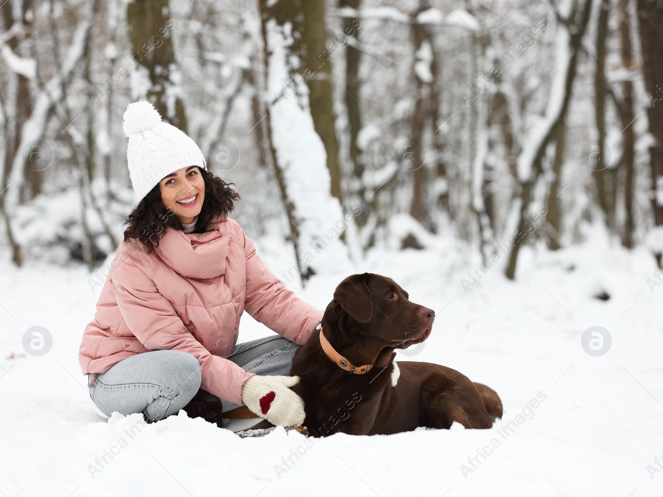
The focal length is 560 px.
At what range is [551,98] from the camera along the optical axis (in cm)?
834

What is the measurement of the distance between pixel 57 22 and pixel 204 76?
385 cm

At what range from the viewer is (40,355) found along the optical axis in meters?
4.97

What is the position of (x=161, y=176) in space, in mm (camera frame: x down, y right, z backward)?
(-420, -988, -3240)

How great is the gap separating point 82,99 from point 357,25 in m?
8.61

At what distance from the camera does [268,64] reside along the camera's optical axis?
21.3ft

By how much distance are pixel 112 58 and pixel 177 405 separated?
922 cm

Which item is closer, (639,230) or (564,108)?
(564,108)

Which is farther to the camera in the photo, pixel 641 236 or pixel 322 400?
pixel 641 236

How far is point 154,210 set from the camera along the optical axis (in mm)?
3269

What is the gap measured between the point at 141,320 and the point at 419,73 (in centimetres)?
1091

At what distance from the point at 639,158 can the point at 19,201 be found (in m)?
18.3

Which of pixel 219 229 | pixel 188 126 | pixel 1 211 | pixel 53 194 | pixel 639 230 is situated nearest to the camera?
pixel 219 229

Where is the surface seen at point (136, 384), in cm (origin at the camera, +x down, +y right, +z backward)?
(72, -104, -296)

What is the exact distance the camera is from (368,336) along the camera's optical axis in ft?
10.2

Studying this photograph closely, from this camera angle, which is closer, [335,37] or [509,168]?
[335,37]

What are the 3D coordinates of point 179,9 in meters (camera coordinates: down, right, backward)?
(-5.26, -3.36, -12.26)

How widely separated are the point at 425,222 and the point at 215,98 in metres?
7.08

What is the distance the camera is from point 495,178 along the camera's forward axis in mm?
17479

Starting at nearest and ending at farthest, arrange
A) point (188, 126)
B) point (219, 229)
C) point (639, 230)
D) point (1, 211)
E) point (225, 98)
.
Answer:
point (219, 229) < point (188, 126) < point (1, 211) < point (225, 98) < point (639, 230)

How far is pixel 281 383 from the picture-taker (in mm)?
3125

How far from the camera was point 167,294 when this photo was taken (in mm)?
3194

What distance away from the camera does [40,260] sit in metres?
11.1
